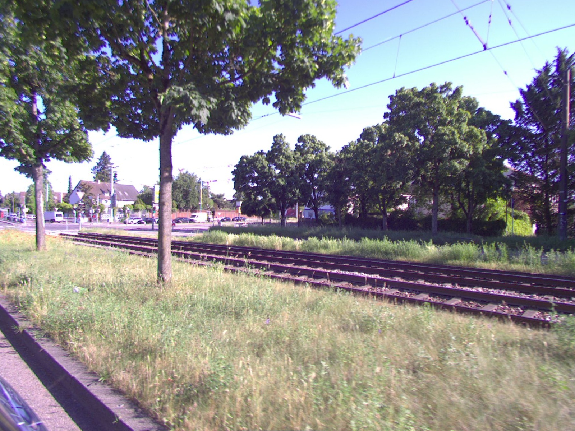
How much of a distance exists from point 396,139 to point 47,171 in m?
21.4

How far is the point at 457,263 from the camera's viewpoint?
11.1m

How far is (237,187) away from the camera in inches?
1745

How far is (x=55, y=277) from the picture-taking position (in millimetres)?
7874

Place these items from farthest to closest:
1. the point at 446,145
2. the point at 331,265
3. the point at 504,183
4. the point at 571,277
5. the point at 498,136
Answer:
1. the point at 498,136
2. the point at 504,183
3. the point at 446,145
4. the point at 331,265
5. the point at 571,277

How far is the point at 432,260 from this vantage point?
38.2 ft

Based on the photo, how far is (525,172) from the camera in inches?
1336

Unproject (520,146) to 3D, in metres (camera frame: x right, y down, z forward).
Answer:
(21.01, -6.06, 32.09)

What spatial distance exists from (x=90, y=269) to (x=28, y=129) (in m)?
7.84

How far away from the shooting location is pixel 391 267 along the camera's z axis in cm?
1159

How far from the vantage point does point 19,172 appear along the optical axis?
13352mm

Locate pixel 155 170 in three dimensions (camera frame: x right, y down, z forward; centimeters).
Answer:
(-231, -77, 629)

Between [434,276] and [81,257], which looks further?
[81,257]

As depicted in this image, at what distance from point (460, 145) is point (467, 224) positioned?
16.8 metres

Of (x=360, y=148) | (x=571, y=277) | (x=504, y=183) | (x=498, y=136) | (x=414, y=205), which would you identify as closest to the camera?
(x=571, y=277)

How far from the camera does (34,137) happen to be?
579 inches

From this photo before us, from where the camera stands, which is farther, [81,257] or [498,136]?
[498,136]

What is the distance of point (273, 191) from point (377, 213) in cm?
1631

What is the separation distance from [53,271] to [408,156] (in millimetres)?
28465

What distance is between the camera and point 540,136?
3250 cm

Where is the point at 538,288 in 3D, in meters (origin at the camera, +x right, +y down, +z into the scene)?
(5.31, 1.50, 7.54)

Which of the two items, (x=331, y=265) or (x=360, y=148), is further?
(x=360, y=148)

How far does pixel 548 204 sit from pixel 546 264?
2970 centimetres
